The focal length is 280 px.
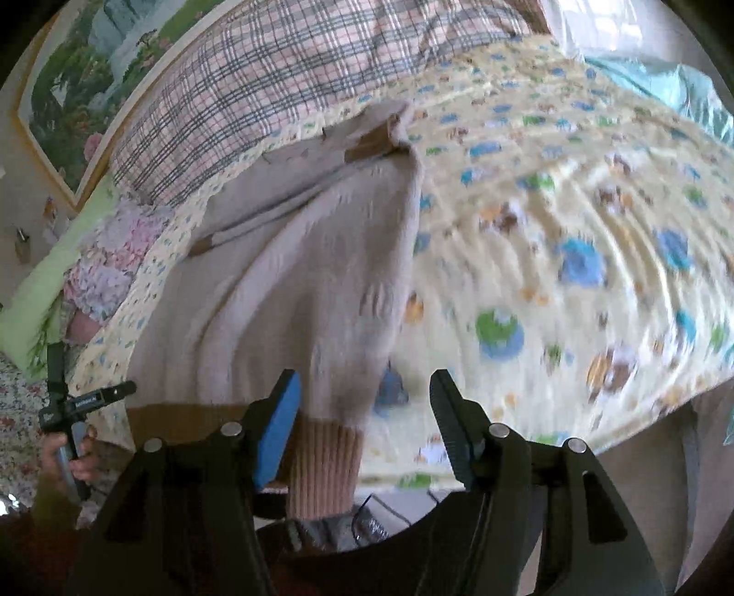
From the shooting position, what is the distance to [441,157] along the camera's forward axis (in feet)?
0.856

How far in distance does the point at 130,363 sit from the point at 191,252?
0.230 meters

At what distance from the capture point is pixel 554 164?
167 millimetres

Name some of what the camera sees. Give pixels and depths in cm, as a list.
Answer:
- plaid pillow [285,78]: 49.4 cm
- ribbed hem [324,463]: 13.3 cm
- garment [298,284]: 21.8 cm

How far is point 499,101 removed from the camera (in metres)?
0.300

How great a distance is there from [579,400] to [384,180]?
24.4cm

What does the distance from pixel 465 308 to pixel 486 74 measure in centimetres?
51.9

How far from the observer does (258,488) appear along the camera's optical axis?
2.45 inches

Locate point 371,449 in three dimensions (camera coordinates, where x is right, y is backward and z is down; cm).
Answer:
(0.4, -14.5, 8.3)

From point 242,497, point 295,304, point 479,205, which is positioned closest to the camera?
point 242,497

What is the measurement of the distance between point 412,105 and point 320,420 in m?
0.472

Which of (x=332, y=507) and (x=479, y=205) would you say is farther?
(x=479, y=205)

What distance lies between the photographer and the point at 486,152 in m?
0.228

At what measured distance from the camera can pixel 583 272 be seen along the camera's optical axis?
0.374 feet

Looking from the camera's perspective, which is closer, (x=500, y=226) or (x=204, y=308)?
(x=500, y=226)

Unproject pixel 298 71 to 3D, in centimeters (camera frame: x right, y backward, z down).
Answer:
(-15.2, -48.3, -53.7)

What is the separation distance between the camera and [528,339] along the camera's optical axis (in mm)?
118

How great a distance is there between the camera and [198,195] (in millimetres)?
669
